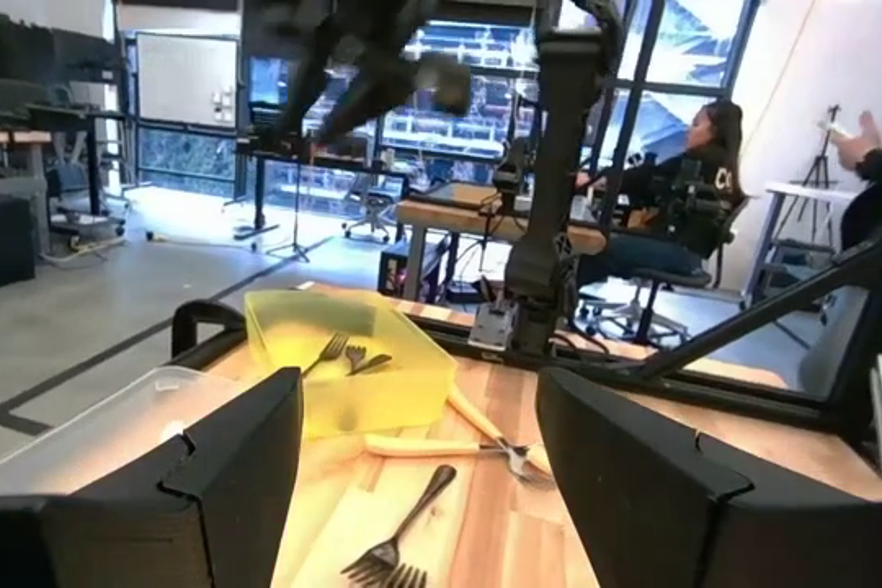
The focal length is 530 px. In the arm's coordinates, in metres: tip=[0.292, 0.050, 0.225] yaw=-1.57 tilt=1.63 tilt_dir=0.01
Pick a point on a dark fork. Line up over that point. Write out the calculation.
Dark fork: at (383, 557)
Where the gripper would land: below the picture
Gap right in the picture ≈ 0.024 m
Gap up in the picture ≈ 0.202 m
Picture right, in the arm's axes = (cos(yaw), sin(yaw)) = (cos(-1.57), sin(-1.57)) = (0.001, -1.000)
Picture up, in the arm's axes = (-sin(yaw), cos(yaw)) = (1.000, 0.001)
Move = gap right * picture right + gap up * picture up = 0.024 * (0.001, -1.000) + 0.202 * (1.000, 0.001) = (0.202, -0.024) m
Target = tip + move = (0.292, 0.050) + (0.202, -0.024) = (0.494, 0.026) m
Distance to move = sqrt(0.202^2 + (-0.024)^2) = 0.203 m
Lined up before moving (within 0.02 m)? 0.203 >= 0.02, so no
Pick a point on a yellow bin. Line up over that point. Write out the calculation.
Yellow bin: at (389, 397)
Where the gripper would land: below the picture
Gap right in the picture ≈ 0.028 m
Gap up in the picture ≈ 0.372 m
Picture right, in the arm's axes = (cos(yaw), sin(yaw)) = (cos(-1.57), sin(-1.57)) = (0.001, -1.000)
Picture up, in the arm's axes = (-sin(yaw), cos(yaw)) = (1.000, 0.001)
Move = gap right * picture right + gap up * picture up = 0.028 * (0.001, -1.000) + 0.372 * (1.000, 0.001) = (0.372, -0.028) m
Target = tip + move = (0.292, 0.050) + (0.372, -0.028) = (0.664, 0.022) m
Distance to move = sqrt(0.372^2 + (-0.028)^2) = 0.373 m
Lined up before moving (within 0.02 m)? 0.373 >= 0.02, so no
